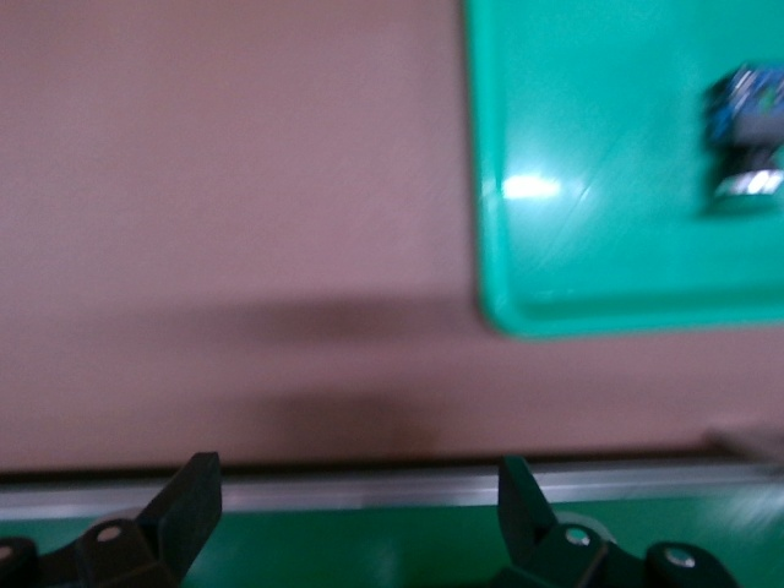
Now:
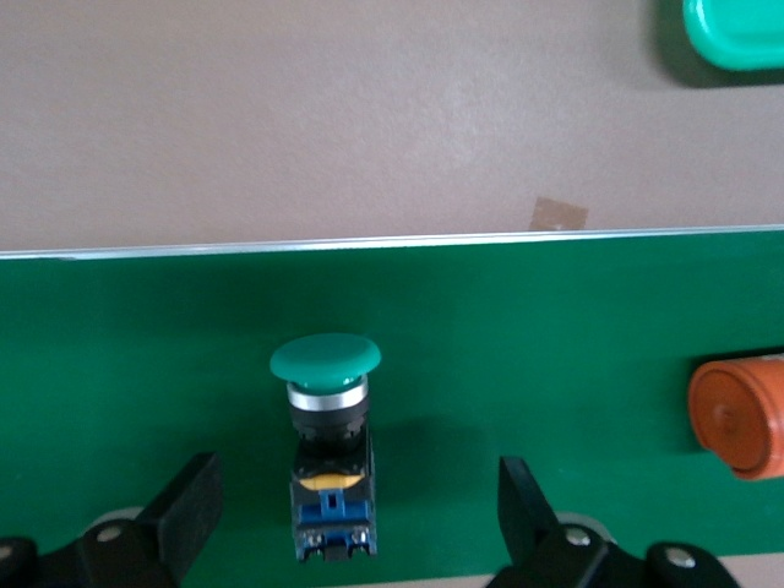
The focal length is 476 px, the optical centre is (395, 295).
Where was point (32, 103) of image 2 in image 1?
[10, 360]
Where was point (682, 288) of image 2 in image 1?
[465, 543]
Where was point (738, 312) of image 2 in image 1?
hidden
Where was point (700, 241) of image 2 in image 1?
[475, 508]
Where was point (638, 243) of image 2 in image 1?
[424, 509]
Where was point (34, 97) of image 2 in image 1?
[12, 356]
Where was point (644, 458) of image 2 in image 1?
out of view
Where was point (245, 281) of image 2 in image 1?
hidden
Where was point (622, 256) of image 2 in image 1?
[412, 519]
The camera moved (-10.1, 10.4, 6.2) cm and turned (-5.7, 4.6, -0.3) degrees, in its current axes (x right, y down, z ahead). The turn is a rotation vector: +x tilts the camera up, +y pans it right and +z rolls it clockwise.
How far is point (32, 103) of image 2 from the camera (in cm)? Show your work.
Same point in image 1: (10, 360)
Lens distortion: small
Corrected for the turn = (10, 360) rotated by (5.7, -4.6, 0.3) degrees = (-54, 313)
Parallax in y = 313 - 103 = 210 px
Pixels from centre = 313 - 295 = 18 px
Depth = (focal length · move down - pixels from centre · move ahead) / parallax = (476 · 10.4 - 18 · 6.2) / 210 = (4950.4 - 111.6) / 210 = 4838.8 / 210 = 23.0 cm
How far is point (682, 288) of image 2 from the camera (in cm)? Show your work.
Same point in image 1: (465, 543)
Lens distortion: small
Corrected for the turn = (465, 543) rotated by (5.7, -4.6, 0.3) degrees = (423, 484)
Parallax in x = 423 - 682 = -259 px
Pixels from centre = 423 - 395 = 28 px
Depth = (focal length · move right - pixels from centre · move ahead) / parallax = (476 · (-10.1) - 28 · 6.2) / (-259) = (-4807.6 - 173.6) / (-259) = -4981.2 / (-259) = 19.2 cm
